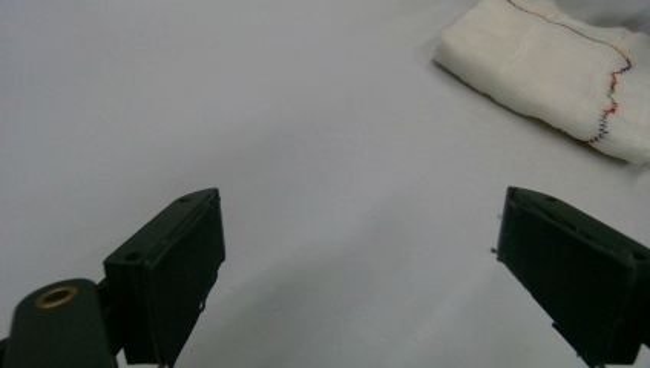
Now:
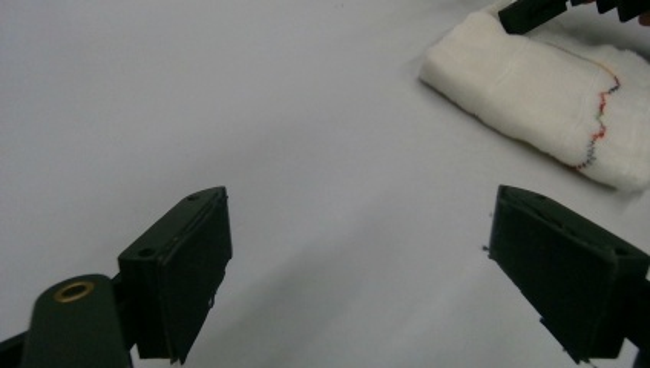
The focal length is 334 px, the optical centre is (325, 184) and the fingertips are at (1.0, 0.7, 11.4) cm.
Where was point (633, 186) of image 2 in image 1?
[645, 158]
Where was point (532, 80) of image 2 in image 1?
[545, 60]
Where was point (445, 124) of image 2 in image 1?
[458, 105]
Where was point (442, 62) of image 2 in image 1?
[456, 43]
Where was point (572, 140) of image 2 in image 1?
[584, 115]
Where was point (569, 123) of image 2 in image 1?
[581, 99]
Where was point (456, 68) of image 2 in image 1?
[469, 49]
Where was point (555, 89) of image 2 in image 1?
[567, 68]
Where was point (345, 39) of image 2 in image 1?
[359, 24]
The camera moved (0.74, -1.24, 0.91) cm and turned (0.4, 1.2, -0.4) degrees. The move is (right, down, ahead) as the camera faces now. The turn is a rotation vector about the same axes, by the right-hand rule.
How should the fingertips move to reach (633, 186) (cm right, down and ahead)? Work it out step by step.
Match in image 1: (645, 158)
Lens distortion: small
Corrected for the turn = (645, 158) rotated by (-0.4, -1.2, 0.4) degrees = (632, 163)
Disparity in y = 163 - 186 = -23 px
Pixels from centre = 163 - 184 = -21 px
Depth = (focal length × move down - pixels from centre × move ahead) / disparity = (334 × (-1.24) - (-21) × 0.91) / (-23) = (-414.16 - (-19.11)) / (-23) = -395.05 / (-23) = 17.2 cm
Right of the camera ≈ 16.1 cm
Down from the camera ≈ 0.1 cm
From the fingertips = (right, down, depth) - fingertips = (16.1, 0.1, 17.2) - (1.0, 0.7, 11.4) = (15.1, -0.6, 5.8) cm
Between the fingers? no
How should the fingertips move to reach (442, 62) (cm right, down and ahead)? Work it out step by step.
Match in image 1: (456, 43)
Lens distortion: small
Corrected for the turn = (456, 43) rotated by (-0.4, -1.2, 0.4) degrees = (449, 48)
Disparity in y = 48 - 62 = -14 px
Pixels from centre = 48 - 184 = -136 px
Depth = (focal length × move down - pixels from centre × move ahead) / disparity = (334 × (-1.24) - (-136) × 0.91) / (-14) = (-414.16 - (-123.76)) / (-14) = -290.4 / (-14) = 20.7 cm
Right of the camera = (x - centre x) × depth / focal length = (442 - 325) × 20.7 / 334 = 7.3 cm
Down from the camera = (y - centre y) × depth / focal length = (62 - 184) × 20.7 / 334 = -7.6 cm
From the fingertips = (right, down, depth) - fingertips = (7.3, -7.6, 20.7) - (1.0, 0.7, 11.4) = (6.3, -8.3, 9.3) cm
Between the fingers? no
